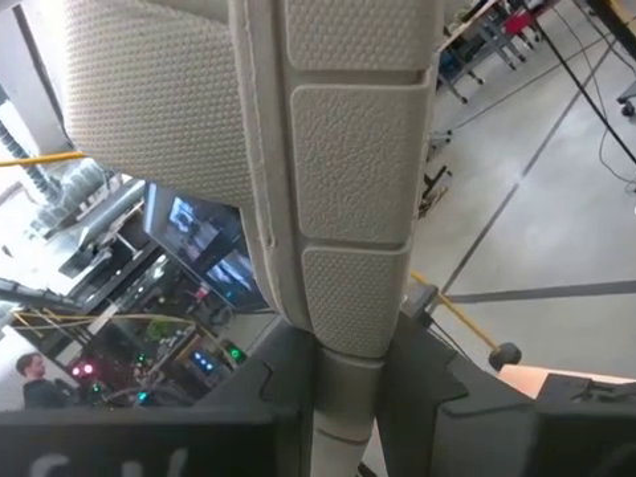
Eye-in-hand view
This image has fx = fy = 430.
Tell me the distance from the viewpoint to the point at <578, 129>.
That's 3.21 m.
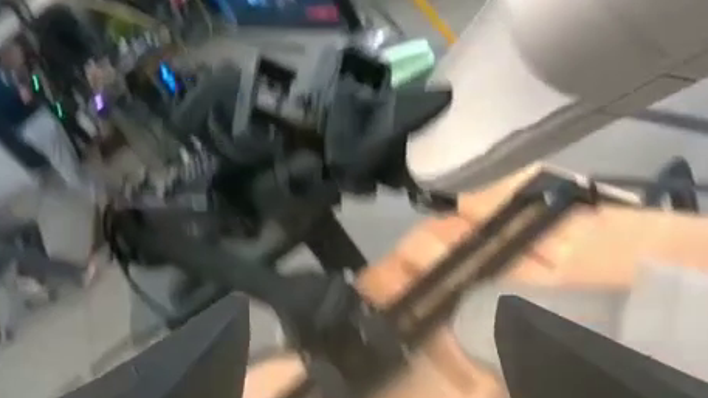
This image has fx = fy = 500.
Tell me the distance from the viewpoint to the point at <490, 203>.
That's 0.77 m.
